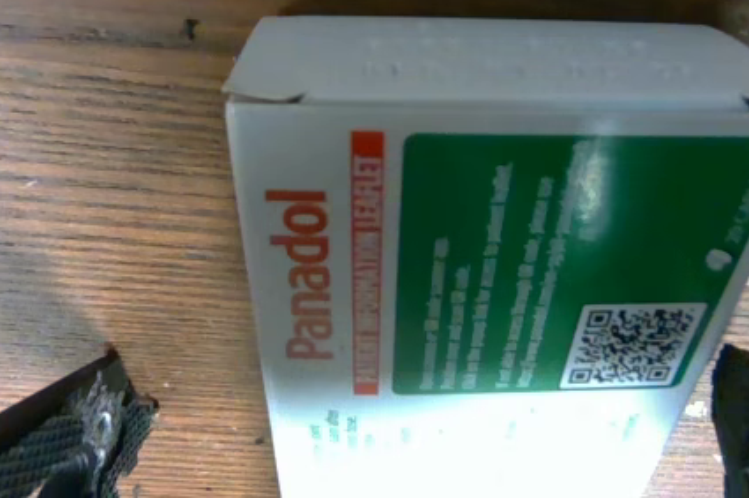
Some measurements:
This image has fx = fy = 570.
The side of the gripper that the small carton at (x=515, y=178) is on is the right.
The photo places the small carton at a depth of 49 mm.
